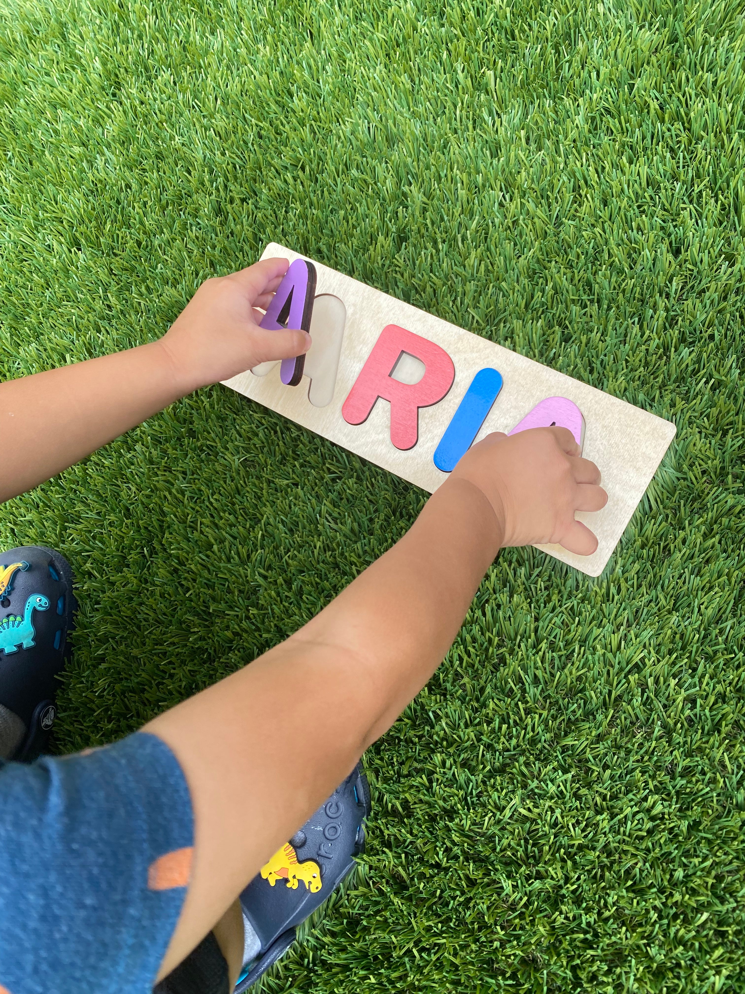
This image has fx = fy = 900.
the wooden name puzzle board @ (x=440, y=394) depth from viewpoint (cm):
58
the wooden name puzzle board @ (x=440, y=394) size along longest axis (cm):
27
